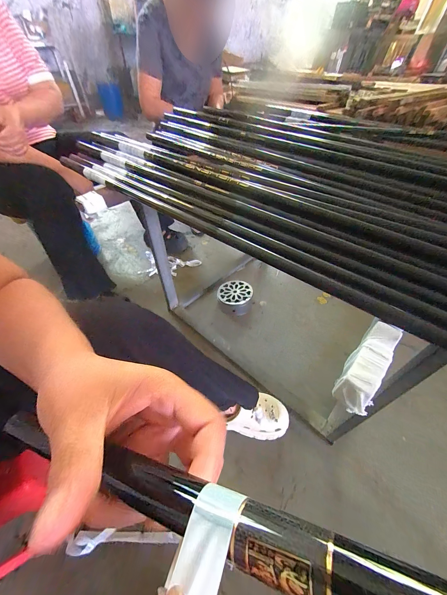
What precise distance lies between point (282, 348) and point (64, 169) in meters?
0.940

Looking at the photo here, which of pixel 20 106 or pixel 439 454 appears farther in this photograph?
pixel 20 106

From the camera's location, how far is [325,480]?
0.540 metres

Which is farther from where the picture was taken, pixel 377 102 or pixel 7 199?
pixel 377 102

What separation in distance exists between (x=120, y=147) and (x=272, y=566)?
648mm

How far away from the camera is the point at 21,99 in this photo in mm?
710

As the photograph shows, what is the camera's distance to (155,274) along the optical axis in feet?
3.517

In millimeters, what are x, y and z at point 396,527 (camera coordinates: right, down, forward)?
(374, 499, 487)

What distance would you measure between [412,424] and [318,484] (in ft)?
1.072

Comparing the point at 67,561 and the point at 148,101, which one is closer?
the point at 67,561

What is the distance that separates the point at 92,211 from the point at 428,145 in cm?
80.4

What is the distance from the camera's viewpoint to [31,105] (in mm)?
713

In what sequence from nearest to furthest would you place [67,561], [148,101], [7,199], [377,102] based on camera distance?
[67,561], [7,199], [148,101], [377,102]

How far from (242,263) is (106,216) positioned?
0.872 meters

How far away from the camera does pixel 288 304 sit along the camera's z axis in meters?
0.928

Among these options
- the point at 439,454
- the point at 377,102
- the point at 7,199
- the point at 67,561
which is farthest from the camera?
the point at 377,102

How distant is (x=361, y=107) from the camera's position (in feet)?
4.012

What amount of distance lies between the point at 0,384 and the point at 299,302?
2.828 ft

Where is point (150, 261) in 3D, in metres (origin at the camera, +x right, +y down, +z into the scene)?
(-0.340, -0.167, 1.102)

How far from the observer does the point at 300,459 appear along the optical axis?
576mm

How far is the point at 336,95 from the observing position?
55.37 inches

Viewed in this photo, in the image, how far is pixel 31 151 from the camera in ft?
2.347

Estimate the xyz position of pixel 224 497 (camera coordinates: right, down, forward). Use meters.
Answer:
(0.001, 0.076, 0.087)
